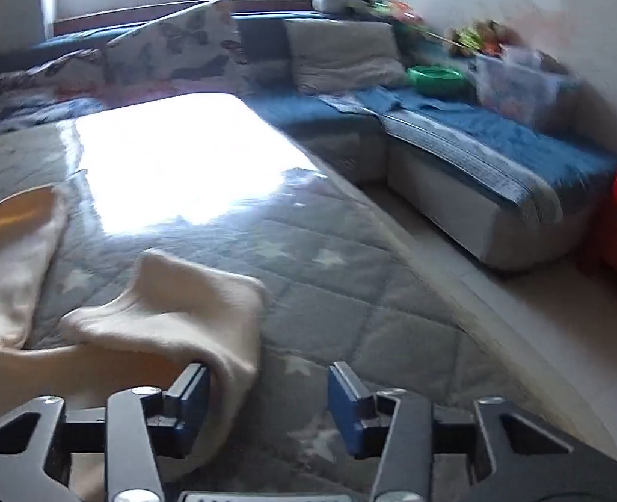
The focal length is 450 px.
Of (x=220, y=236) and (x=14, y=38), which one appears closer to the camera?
(x=220, y=236)

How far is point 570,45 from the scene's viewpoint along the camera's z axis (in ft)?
5.063

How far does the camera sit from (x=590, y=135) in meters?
1.593

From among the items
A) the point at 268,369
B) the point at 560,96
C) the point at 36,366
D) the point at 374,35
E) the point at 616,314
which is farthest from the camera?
the point at 374,35

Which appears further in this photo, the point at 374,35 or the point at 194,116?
the point at 374,35

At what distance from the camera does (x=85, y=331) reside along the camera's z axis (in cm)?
16.8

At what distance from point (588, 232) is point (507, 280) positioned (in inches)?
15.11

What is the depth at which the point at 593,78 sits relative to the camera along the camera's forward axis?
1.496m

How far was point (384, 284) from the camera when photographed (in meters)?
0.260

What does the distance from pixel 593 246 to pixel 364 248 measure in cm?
145.8

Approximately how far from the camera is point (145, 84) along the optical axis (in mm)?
1767

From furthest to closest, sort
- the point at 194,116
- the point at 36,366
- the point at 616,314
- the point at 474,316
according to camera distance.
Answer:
the point at 616,314
the point at 194,116
the point at 474,316
the point at 36,366

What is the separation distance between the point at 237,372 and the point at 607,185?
1575 millimetres

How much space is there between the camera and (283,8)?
247.1cm

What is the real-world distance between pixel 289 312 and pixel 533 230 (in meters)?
1.208

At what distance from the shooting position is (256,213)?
32.5 centimetres

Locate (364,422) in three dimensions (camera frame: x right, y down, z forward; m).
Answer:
(0.014, 0.041, 0.101)

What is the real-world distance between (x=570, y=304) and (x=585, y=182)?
395mm

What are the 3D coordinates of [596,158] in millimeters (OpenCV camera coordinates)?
(1069, -343, 1382)

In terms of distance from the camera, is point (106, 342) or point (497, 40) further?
point (497, 40)

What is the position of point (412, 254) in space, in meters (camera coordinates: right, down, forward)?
(0.068, 0.002, 0.287)

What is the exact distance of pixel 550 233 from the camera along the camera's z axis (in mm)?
1303

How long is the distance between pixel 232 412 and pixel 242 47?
210.7 cm
